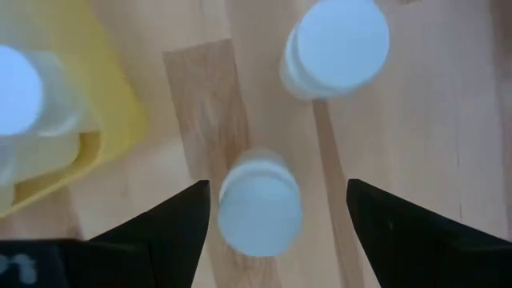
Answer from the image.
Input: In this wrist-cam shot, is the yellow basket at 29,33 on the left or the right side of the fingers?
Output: left
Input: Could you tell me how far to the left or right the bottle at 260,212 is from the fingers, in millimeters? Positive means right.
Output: -9
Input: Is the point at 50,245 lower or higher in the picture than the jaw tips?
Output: lower
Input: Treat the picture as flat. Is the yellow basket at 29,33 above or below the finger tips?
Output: above
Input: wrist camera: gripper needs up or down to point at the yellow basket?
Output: up
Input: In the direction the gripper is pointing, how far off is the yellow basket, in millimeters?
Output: 86
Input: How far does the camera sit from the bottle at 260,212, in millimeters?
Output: 111
